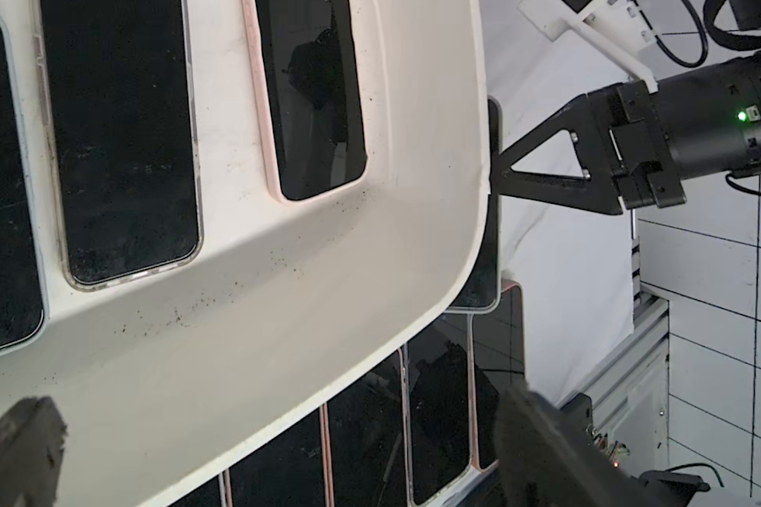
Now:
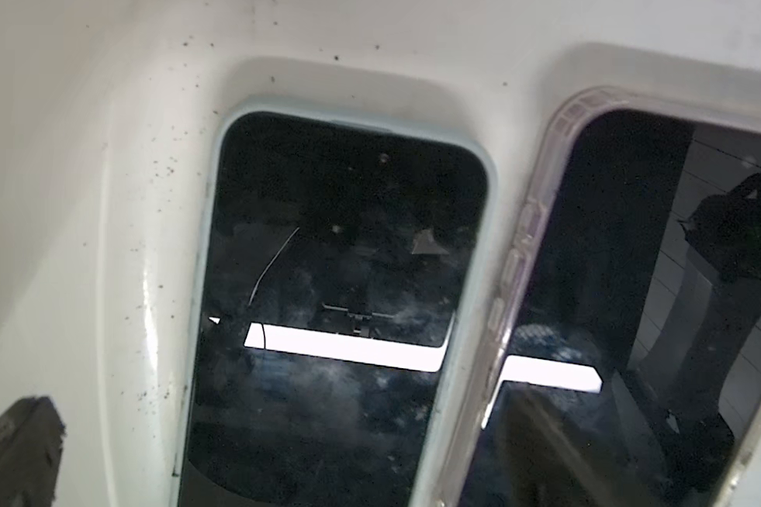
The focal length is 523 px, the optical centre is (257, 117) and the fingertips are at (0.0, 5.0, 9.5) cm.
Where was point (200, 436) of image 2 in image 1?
out of view
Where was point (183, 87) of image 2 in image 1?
out of view
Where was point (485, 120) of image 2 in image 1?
out of view
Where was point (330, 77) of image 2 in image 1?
out of view
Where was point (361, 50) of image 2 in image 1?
out of view
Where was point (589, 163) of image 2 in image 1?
[53, 5]
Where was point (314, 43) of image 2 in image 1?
out of view
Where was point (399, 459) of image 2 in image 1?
[16, 220]
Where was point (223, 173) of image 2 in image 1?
out of view
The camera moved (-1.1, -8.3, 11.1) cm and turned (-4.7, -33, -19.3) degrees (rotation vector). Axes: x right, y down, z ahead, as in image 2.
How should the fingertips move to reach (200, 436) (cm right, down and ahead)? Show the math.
Match in image 1: out of view, so can't triangulate
Depth ≈ 16.3 cm
Right of the camera ≈ -1.8 cm
Down from the camera ≈ 9.4 cm
From the fingertips = (right, down, depth) − fingertips = (-1.8, 9.4, 16.3) − (0.0, 5.0, 9.5) = (-1.8, 4.4, 6.8) cm
Between the fingers? no
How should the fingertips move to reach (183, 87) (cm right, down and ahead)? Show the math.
Match in image 1: out of view, so can't triangulate
Depth ≈ 14.1 cm
Right of the camera = (x − centre x) × depth / focal length = (183 − 257) × 14.1 / 523 = -2.0 cm
Down from the camera = (y − centre y) × depth / focal length = (87 − 117) × 14.1 / 523 = -0.8 cm
From the fingertips = (right, down, depth) − fingertips = (-2.0, -0.8, 14.1) − (0.0, 5.0, 9.5) = (-2.0, -5.8, 4.6) cm
Between the fingers? no
